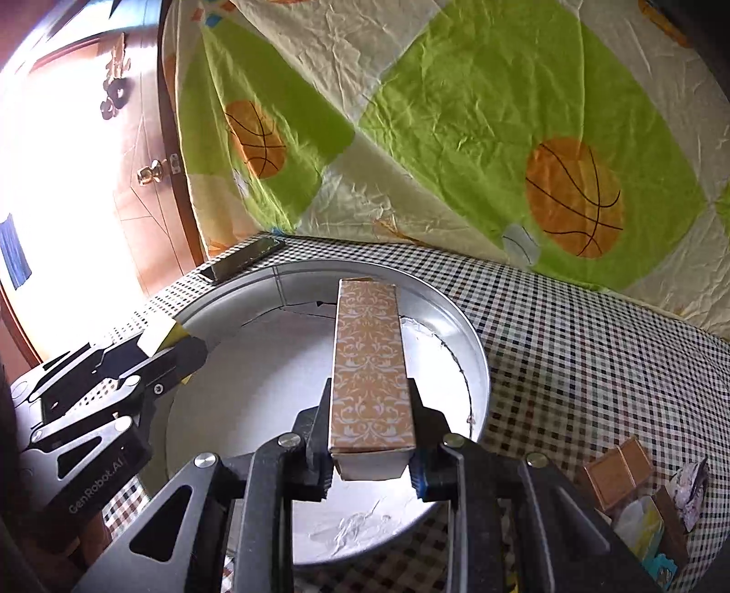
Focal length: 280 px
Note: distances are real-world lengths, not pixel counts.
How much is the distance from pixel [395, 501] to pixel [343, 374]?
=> Roughly 117 millimetres.
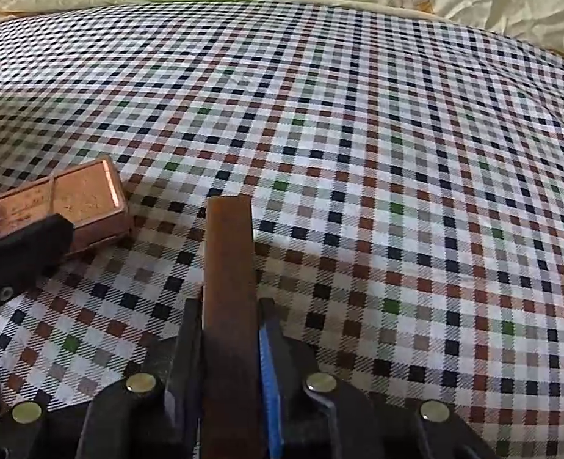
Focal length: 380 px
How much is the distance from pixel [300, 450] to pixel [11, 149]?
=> Roughly 227 millimetres.
